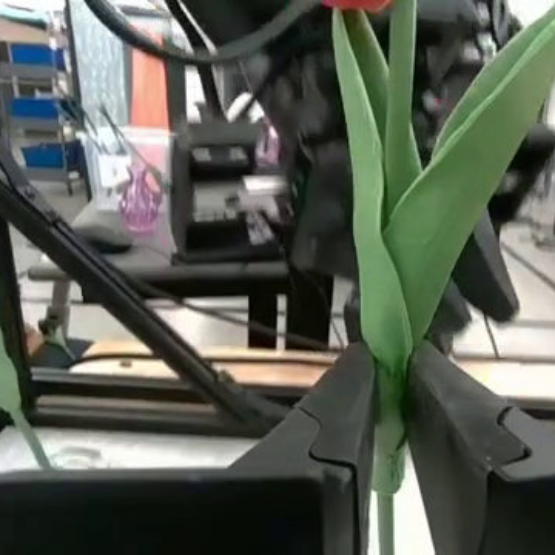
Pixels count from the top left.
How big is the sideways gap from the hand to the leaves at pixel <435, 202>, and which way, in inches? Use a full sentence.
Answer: The TCP must translate sideways to align with the leaves at pixel <435, 202>, by 0.4 inches to the right.
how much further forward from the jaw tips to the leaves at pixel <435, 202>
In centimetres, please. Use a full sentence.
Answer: Along the tool axis, the leaves at pixel <435, 202> sits beyond the tool tip by 1.4 centimetres.
